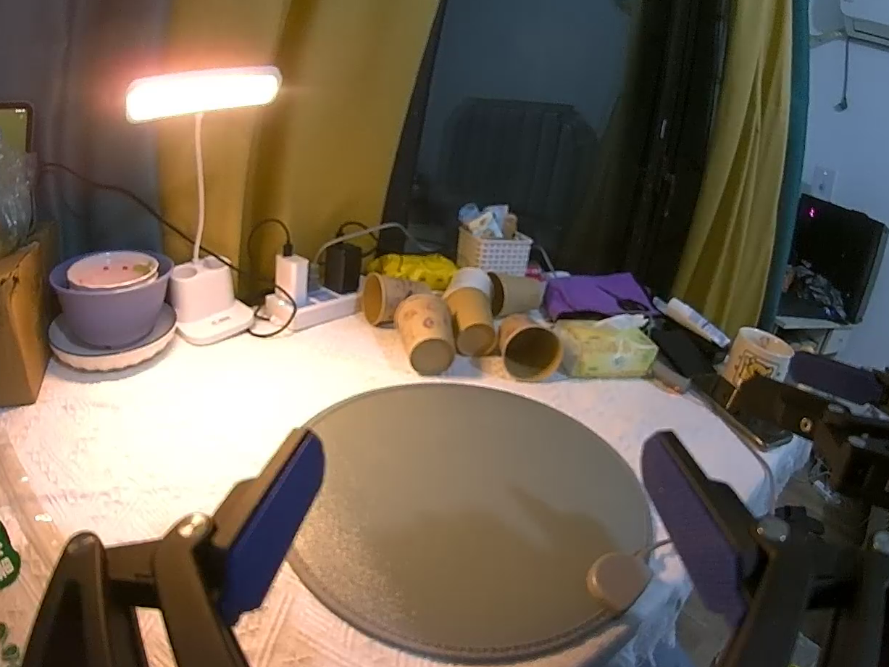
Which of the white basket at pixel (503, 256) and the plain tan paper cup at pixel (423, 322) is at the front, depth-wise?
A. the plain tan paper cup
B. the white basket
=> A
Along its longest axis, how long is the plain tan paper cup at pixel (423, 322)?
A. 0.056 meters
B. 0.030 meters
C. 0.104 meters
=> C
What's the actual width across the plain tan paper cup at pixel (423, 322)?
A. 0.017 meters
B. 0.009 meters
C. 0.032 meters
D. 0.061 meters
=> D
